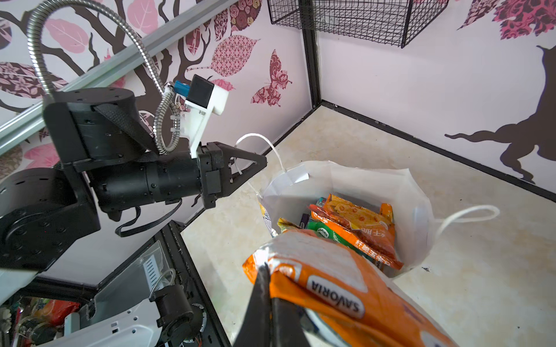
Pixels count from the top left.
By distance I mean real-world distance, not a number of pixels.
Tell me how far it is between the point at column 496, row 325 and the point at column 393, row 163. 35.6 centimeters
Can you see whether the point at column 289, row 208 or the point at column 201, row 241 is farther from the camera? the point at column 201, row 241
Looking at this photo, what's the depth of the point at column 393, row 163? 57.4 centimeters
